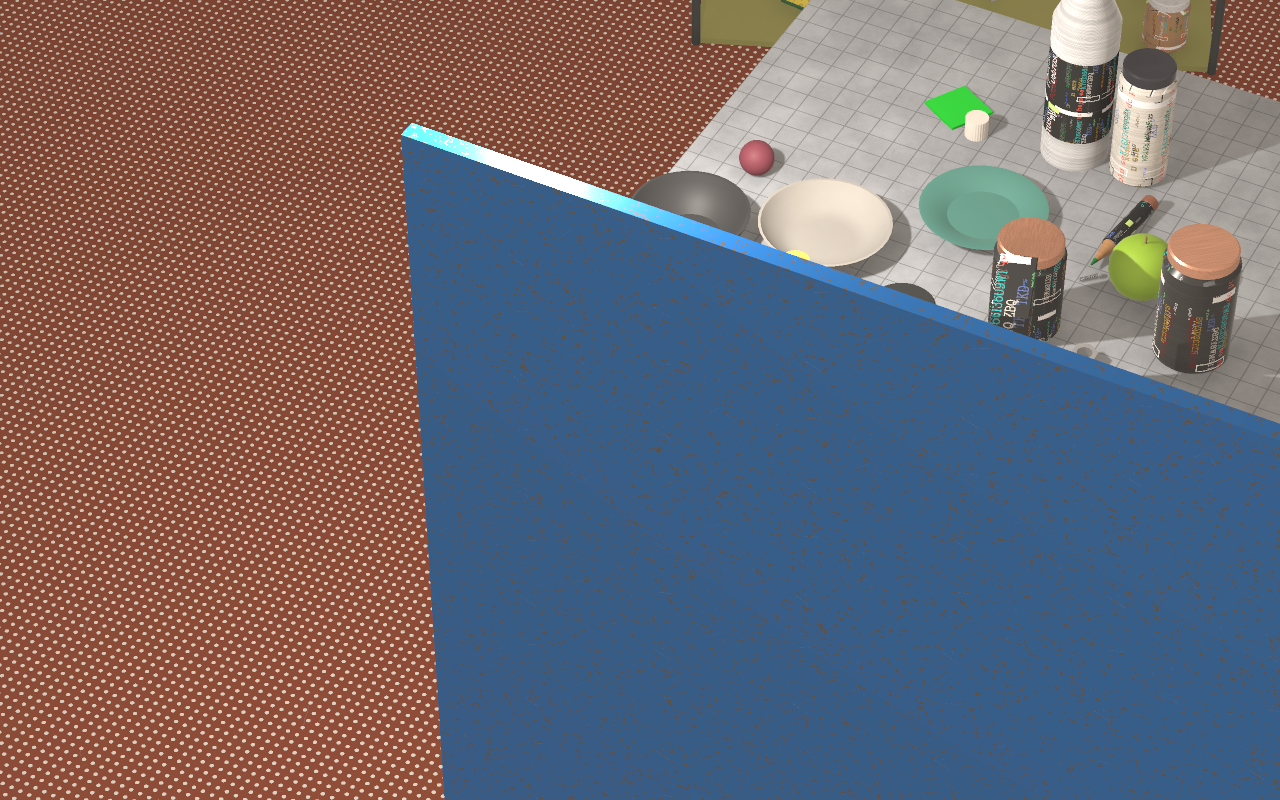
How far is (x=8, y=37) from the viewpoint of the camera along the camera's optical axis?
5.64 meters

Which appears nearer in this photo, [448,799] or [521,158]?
[448,799]

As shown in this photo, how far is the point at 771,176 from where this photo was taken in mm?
3996

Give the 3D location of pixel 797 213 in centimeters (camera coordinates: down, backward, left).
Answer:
(-20.5, -393.8, -17.4)

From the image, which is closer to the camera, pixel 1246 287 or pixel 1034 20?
pixel 1246 287

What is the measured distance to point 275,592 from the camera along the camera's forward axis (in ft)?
15.65

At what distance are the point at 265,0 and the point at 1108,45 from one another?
215.2 cm

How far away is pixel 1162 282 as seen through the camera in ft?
12.16

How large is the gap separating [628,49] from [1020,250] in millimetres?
1982

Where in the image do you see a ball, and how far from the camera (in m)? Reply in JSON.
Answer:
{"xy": [756, 157], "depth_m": 3.969}

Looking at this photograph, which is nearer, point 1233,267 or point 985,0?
point 1233,267

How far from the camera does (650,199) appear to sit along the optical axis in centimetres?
393.0

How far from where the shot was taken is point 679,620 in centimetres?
363.8

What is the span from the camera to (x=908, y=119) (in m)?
4.07

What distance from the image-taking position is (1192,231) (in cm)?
369.9

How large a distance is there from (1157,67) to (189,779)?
5.103 feet

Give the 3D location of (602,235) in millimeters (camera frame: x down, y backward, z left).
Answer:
(-153, -3332, 35)

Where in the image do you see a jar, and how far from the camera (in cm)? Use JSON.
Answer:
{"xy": [1197, 299], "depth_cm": 368.0}

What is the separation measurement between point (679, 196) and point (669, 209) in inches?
0.73
